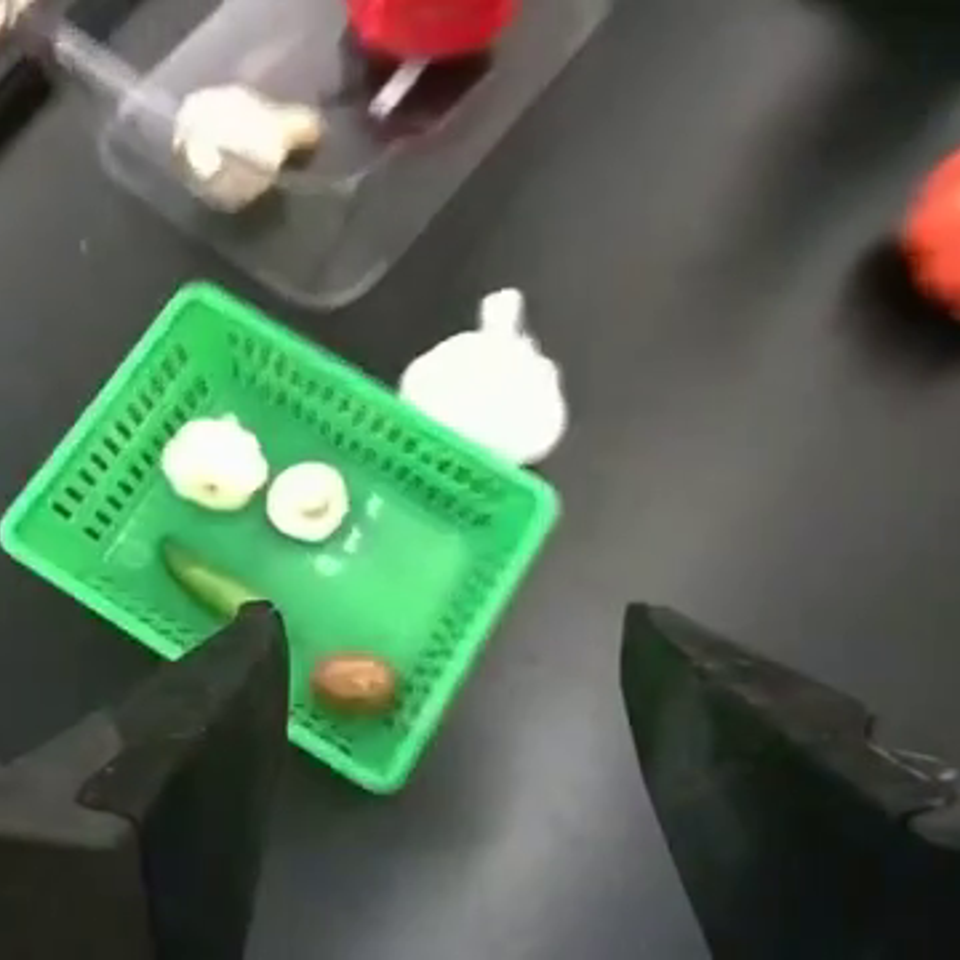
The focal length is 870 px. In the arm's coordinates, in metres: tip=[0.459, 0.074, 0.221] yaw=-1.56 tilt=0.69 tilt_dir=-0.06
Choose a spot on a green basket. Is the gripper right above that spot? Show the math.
Green basket: pixel (284, 534)
Spot straight below the gripper: (384, 733)
Offset right in the image ≈ -0.038 m
Offset up in the image ≈ 0.076 m
Image right, in the arm's axes = (cos(yaw), sin(yaw)) = (cos(-1.56), sin(-1.56)) = (0.011, -1.000)
Image up, in the arm's axes = (-sin(yaw), cos(yaw)) = (1.000, 0.011)
Move = offset right × image right + offset up × image up = -0.038 × (0.011, -1.000) + 0.076 × (1.000, 0.011) = (0.076, 0.039) m
Target = tip + move = (0.459, 0.074) + (0.076, 0.039) = (0.535, 0.113) m
Distance to move = √(0.076² + 0.039²) = 0.085 m
Lined up (within 0.02 m)? 0.085 ≥ 0.02, so no
